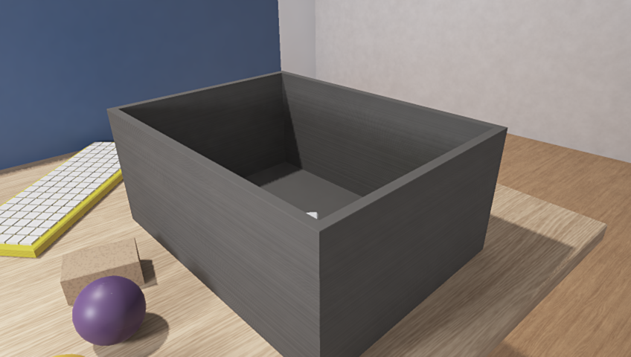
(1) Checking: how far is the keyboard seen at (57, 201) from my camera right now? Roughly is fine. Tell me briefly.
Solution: Roughly 662 mm.
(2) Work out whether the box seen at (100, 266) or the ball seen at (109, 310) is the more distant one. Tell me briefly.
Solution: The box is the more distant one.
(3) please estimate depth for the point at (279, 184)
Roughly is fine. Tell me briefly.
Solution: Maybe 729 mm.
